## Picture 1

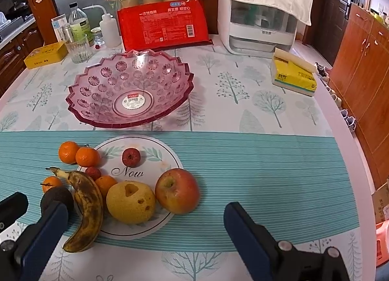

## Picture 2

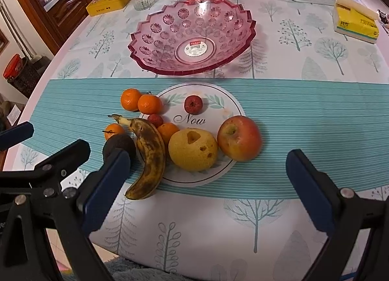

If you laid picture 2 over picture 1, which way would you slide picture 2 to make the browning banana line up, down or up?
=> down
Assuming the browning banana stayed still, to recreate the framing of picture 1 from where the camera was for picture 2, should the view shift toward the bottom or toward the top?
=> toward the top
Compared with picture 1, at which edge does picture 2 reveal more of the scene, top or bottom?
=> bottom
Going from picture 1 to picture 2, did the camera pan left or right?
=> left
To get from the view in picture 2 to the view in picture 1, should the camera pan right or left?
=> right
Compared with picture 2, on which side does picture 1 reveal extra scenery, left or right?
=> right
